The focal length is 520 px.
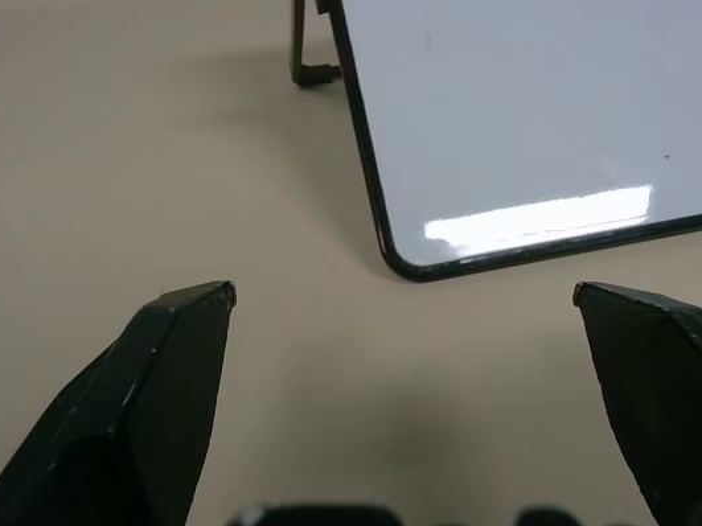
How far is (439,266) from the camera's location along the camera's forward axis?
162 millimetres

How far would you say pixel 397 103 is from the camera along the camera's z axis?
17.1 cm

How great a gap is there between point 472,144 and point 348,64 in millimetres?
49

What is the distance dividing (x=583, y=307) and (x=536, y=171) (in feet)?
0.266

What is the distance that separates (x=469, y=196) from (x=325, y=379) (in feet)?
0.251

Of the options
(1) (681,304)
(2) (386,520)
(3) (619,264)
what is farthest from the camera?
(3) (619,264)

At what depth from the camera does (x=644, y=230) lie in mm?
169

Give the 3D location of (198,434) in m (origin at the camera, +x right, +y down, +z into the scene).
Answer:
(-0.023, 0.026, 0.080)

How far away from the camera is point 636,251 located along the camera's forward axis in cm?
17.5

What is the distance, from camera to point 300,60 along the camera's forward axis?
238 mm

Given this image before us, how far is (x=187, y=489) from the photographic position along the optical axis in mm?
76

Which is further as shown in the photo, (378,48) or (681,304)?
(378,48)

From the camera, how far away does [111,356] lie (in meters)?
0.068

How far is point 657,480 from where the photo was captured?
0.245ft

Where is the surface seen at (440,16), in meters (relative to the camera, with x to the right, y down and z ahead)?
(0.031, -0.086, 0.178)

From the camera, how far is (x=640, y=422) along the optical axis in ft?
0.259

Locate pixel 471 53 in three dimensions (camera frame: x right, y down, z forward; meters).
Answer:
(0.041, -0.072, 0.177)

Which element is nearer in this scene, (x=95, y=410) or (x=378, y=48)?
(x=95, y=410)

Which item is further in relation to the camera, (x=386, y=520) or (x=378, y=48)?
(x=378, y=48)

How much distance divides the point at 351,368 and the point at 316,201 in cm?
8.2

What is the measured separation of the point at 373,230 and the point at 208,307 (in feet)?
0.358

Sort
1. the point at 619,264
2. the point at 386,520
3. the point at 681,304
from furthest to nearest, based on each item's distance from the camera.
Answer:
the point at 619,264 > the point at 681,304 > the point at 386,520

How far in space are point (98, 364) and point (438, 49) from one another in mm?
151
